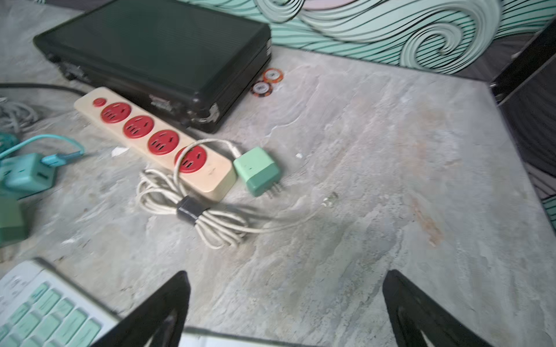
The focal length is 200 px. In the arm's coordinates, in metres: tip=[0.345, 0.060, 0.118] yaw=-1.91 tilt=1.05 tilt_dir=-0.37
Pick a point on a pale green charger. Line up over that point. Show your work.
Pale green charger: at (257, 171)
Spot straight below the gripper: (276, 296)
Error right in the image ~ -0.028 m
Error up in the image ~ 0.117 m
Image right, in the arm's axes = (cos(yaw), sin(yaw)) = (cos(-1.91), sin(-1.91)) = (-0.333, -0.943)
Image up, in the arm's axes = (-sin(yaw), cos(yaw)) = (0.943, -0.333)
Move = error right * image right + error up * image up = -0.028 * (-0.333, -0.943) + 0.117 * (0.943, -0.333) = (0.120, -0.013) m
Goal = tip + move = (0.345, 0.060) + (0.120, -0.013) = (0.465, 0.047) m
Distance to move = sqrt(0.120**2 + (-0.013)**2) = 0.121 m
Already lined up (within 0.02 m)? 0.121 >= 0.02, so no
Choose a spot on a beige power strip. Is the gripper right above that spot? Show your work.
Beige power strip: at (156, 141)
Spot straight below the gripper: (276, 296)
Error right in the image ~ -0.156 m
Error up in the image ~ 0.151 m
Image right, in the arm's axes = (cos(yaw), sin(yaw)) = (cos(-1.91), sin(-1.91)) = (-0.333, -0.943)
Image up, in the arm's axes = (-sin(yaw), cos(yaw)) = (0.943, -0.333)
Move = error right * image right + error up * image up = -0.156 * (-0.333, -0.943) + 0.151 * (0.943, -0.333) = (0.194, 0.097) m
Goal = tip + move = (0.345, 0.060) + (0.194, 0.097) = (0.539, 0.157) m
Distance to move = sqrt(0.194**2 + 0.097**2) = 0.217 m
Lined up (within 0.02 m)? 0.217 >= 0.02, so no
